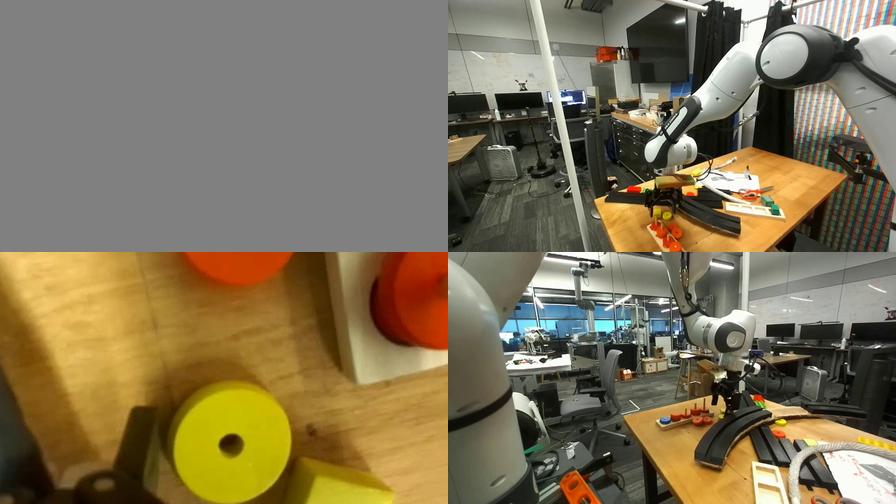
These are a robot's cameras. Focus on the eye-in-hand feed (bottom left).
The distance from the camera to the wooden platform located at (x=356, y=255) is 162 mm.
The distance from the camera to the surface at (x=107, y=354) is 168 mm.
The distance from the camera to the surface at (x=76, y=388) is 168 mm.
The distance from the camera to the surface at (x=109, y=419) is 172 mm.
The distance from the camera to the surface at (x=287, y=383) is 180 mm.
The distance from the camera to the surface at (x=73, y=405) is 169 mm.
